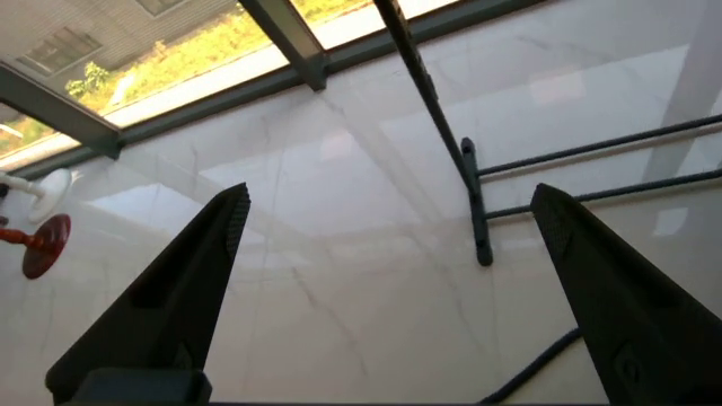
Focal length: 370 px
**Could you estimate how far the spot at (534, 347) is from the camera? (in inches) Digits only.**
24.4

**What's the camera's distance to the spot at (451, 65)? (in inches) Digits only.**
36.5

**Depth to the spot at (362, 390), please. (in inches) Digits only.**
27.0

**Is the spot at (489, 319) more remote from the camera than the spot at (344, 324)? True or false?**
False

